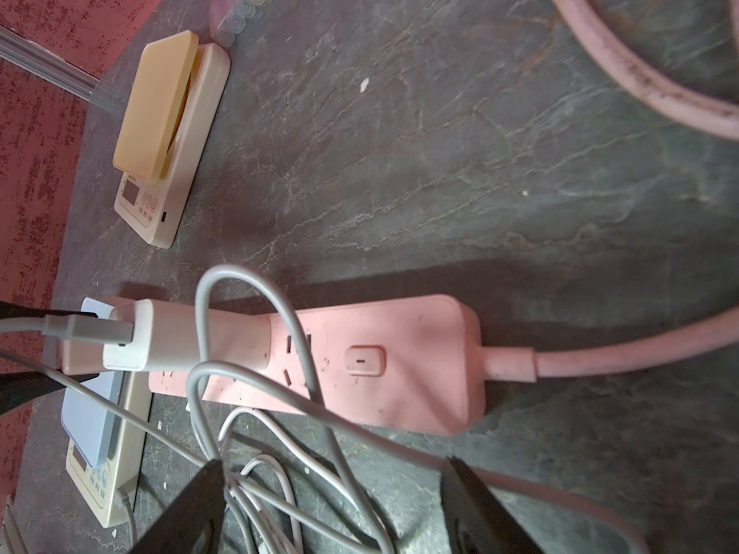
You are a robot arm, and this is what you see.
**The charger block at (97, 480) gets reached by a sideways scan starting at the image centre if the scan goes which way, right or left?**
Left

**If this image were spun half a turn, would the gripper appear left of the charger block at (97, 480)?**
Yes

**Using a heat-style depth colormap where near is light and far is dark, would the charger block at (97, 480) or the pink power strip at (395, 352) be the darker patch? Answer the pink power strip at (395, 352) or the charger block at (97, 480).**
The charger block

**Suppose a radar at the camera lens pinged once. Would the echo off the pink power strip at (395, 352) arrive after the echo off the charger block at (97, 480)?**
No

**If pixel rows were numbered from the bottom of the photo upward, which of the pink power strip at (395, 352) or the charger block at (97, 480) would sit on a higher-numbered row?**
The pink power strip

